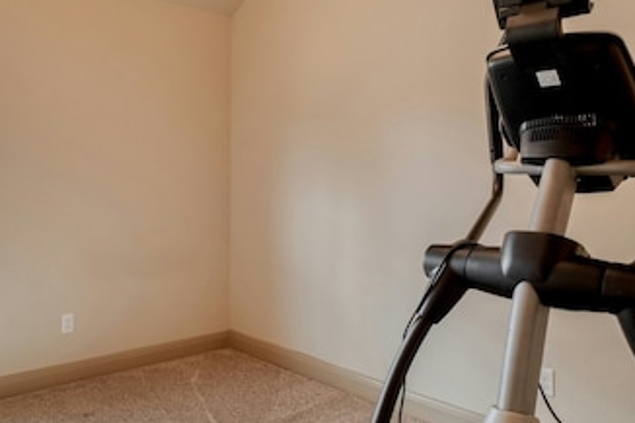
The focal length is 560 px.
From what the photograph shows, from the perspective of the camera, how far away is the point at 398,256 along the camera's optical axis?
9.84 feet

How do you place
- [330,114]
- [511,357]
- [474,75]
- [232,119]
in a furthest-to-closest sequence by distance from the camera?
[232,119] > [330,114] > [474,75] > [511,357]

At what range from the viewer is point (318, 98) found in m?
3.34

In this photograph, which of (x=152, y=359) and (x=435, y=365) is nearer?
(x=435, y=365)

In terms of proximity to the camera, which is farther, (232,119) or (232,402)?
(232,119)

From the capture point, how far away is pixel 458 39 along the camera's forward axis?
2.75 meters

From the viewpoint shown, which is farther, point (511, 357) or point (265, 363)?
point (265, 363)

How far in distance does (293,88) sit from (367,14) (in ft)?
2.11

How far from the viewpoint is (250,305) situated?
3.79m

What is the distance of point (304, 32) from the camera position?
3403mm

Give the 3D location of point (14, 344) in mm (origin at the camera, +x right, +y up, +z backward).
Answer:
(-1640, -721, -2821)

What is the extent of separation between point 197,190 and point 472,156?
5.92 feet

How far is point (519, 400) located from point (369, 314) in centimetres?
197

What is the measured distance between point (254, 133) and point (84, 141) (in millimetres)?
1126

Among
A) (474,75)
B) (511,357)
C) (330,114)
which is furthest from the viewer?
(330,114)

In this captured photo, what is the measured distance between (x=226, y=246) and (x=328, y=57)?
1470 millimetres

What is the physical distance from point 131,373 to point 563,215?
2765mm

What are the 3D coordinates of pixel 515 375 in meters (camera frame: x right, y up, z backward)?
(0.37, -0.31, -1.18)

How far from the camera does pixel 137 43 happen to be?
3.33 meters

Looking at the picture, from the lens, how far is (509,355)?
1.19 metres

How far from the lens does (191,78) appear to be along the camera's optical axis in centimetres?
364

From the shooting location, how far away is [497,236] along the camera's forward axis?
2666 mm

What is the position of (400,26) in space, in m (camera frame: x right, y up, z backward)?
(0.39, 0.93, -2.95)
